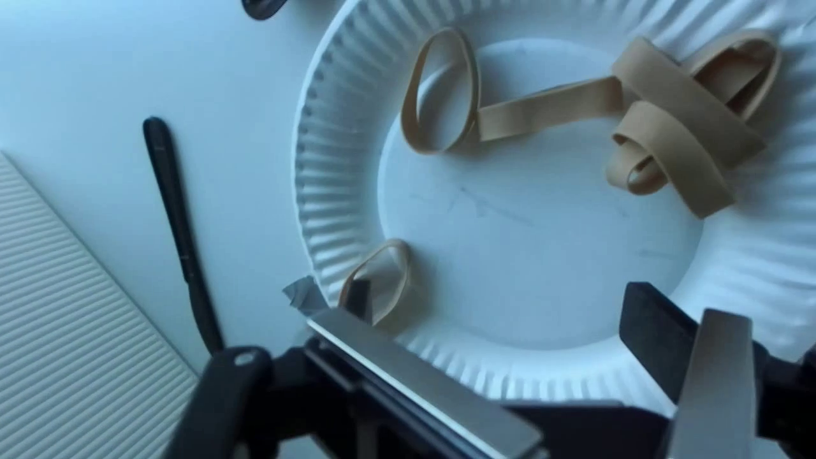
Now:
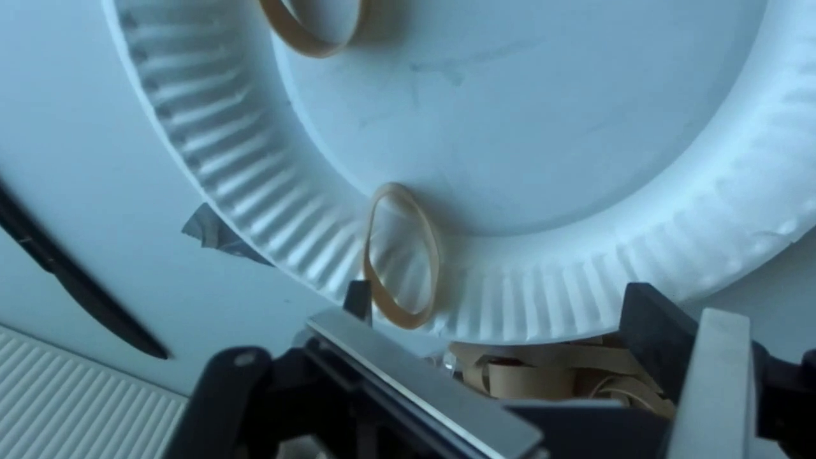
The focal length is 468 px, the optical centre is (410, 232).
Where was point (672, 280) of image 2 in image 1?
hidden
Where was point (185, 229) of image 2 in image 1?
[285, 289]
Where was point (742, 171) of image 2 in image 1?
hidden
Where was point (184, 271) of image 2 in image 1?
[271, 315]
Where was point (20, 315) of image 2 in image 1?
[151, 302]
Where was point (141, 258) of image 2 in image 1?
[248, 296]
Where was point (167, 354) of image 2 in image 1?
hidden
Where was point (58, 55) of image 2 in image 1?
[262, 166]
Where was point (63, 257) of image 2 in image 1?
[200, 276]
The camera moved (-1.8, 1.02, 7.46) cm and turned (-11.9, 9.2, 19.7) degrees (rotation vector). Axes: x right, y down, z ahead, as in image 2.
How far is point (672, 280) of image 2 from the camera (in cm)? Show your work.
Same point in image 1: hidden, so can't triangulate
Estimated depth: about 16.5 cm
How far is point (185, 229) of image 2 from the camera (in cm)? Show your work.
Same point in image 1: (285, 289)
Lens distortion: small
With the camera's turn undone = (285, 289) rotated by (11.9, -9.2, -19.7) degrees = (215, 247)
Parallax in x = 215 - 185 = 30 px
Pixels from centre = 215 - 410 = -195 px
Depth = (focal length * move right - pixels from centre * move ahead) / parallax = (468 * (-1.8) - (-195) * 7.46) / 30 = (-842.4 - (-1454.7)) / 30 = 612.3 / 30 = 20.4 cm
